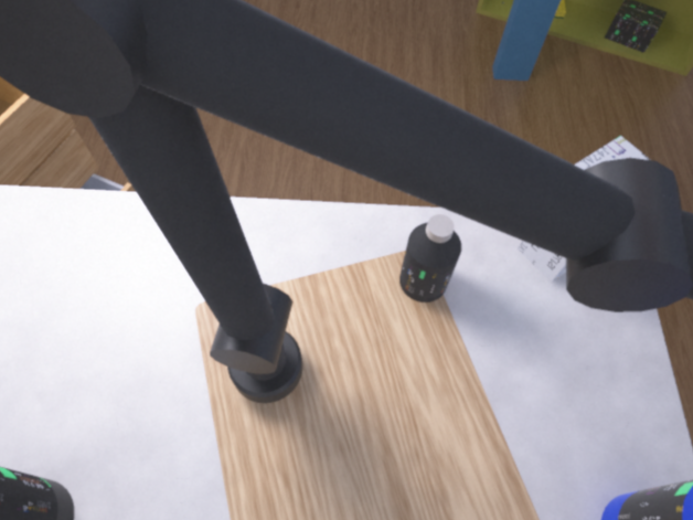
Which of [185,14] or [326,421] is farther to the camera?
[326,421]

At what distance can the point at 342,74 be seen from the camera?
23.6 centimetres

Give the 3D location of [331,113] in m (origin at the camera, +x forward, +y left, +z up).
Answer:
(0.237, 0.007, 0.066)

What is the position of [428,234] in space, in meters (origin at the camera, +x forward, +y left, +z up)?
(0.596, -0.093, 0.029)

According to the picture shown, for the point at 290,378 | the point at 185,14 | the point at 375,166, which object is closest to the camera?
the point at 185,14

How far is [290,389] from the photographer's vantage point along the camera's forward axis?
620 mm

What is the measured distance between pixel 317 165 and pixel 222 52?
1486 millimetres

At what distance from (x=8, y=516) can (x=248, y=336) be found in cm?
25.2

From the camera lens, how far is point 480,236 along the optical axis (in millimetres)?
749

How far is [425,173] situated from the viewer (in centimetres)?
26.1

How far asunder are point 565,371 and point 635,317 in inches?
5.12

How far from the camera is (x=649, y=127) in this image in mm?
1792

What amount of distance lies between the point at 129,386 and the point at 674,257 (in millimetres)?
583

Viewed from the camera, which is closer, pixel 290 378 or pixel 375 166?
pixel 375 166

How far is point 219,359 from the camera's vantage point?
1.717ft

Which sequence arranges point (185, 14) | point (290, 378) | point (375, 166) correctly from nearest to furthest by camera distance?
point (185, 14) < point (375, 166) < point (290, 378)

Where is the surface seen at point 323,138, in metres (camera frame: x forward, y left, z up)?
(0.244, 0.011, 0.056)

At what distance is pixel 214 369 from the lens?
2.125 ft

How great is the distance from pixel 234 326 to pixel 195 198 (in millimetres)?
182

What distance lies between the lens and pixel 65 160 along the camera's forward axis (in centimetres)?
105.6

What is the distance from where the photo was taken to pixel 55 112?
977 millimetres

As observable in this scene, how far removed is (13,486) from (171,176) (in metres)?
0.369
